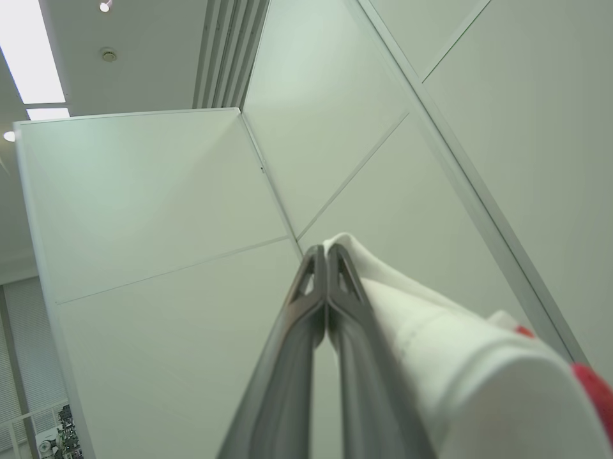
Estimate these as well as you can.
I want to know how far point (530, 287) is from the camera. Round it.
About 24 inches
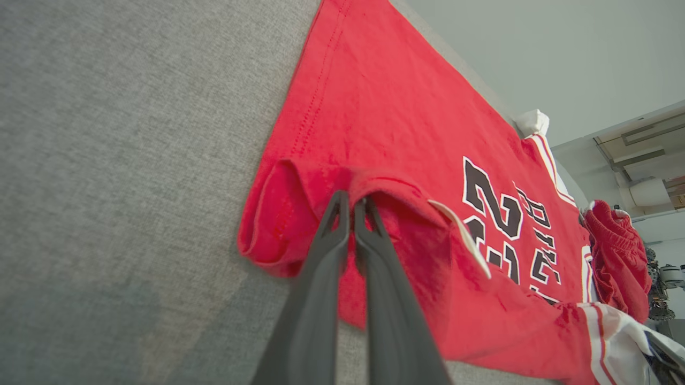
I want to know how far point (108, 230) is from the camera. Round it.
About 3 inches
